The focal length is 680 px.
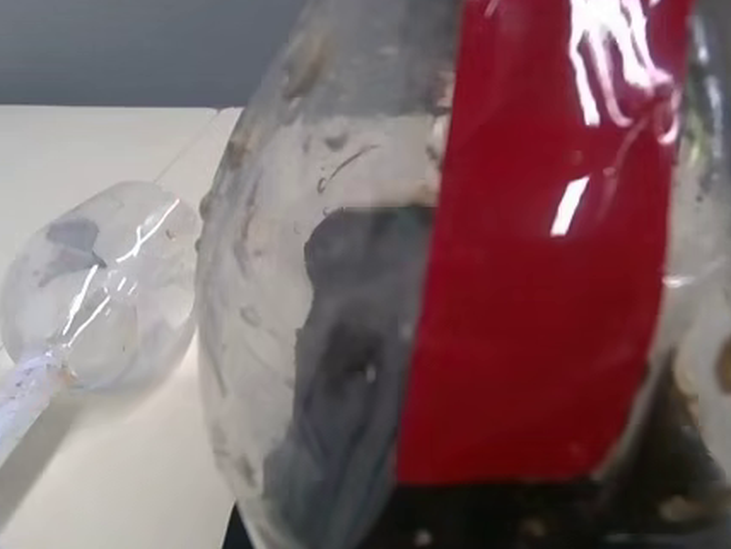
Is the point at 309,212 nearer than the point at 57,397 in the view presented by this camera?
Yes

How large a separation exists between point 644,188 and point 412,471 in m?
0.035

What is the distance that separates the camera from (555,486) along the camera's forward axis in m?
0.063

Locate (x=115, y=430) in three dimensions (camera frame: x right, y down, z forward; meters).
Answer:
(-0.096, 0.060, 0.261)

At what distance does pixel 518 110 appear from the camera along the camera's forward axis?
0.063m

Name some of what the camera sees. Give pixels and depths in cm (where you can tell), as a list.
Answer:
- capped bottle [535, 306]: 6.3 cm
- wine glass [40, 377]

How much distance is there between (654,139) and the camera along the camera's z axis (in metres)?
0.063

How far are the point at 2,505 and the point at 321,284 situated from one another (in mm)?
214

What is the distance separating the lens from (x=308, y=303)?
73 millimetres

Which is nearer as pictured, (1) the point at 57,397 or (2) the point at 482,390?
(2) the point at 482,390

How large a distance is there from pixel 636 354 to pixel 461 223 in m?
0.021

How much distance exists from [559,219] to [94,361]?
0.735 feet

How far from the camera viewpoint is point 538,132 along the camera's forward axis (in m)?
0.063

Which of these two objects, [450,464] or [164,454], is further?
[164,454]

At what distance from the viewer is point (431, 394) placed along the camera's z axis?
0.210ft

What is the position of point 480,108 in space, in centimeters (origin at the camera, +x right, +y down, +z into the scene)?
(1.1, -1.6, 6.4)

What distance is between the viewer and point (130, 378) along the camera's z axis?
26.7 centimetres

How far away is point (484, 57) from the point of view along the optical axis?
64mm
